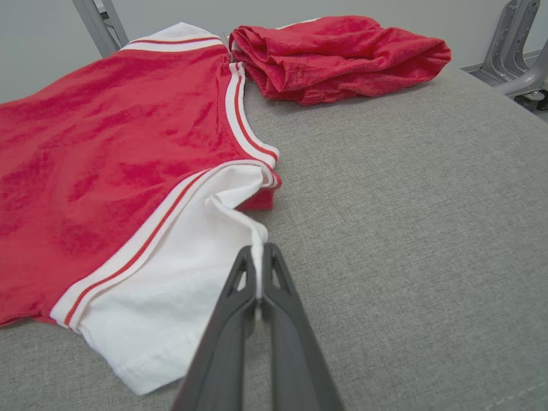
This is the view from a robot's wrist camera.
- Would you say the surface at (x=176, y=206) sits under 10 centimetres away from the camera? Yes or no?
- no
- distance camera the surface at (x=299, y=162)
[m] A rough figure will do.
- The surface at (x=299, y=162) sits about 0.20 metres away.
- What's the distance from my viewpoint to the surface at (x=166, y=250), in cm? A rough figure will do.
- The depth is 14 centimetres.
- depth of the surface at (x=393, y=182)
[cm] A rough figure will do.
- Somewhere near 19 centimetres.
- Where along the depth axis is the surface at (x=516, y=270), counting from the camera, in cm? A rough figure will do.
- Close to 15 centimetres.
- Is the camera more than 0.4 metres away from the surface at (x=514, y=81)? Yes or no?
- yes
